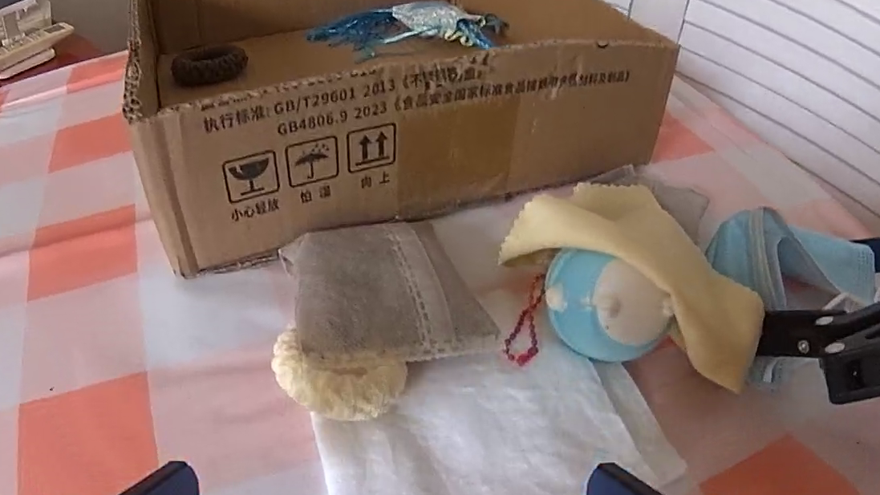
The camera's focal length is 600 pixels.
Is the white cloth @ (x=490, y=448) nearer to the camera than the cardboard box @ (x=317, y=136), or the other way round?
The white cloth.
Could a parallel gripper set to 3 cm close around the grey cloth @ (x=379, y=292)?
No.
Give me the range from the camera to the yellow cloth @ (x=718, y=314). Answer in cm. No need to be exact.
18 cm.
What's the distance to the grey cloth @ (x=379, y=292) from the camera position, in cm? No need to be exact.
20 cm.
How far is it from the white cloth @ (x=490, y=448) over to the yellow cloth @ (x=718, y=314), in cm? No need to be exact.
9 cm.
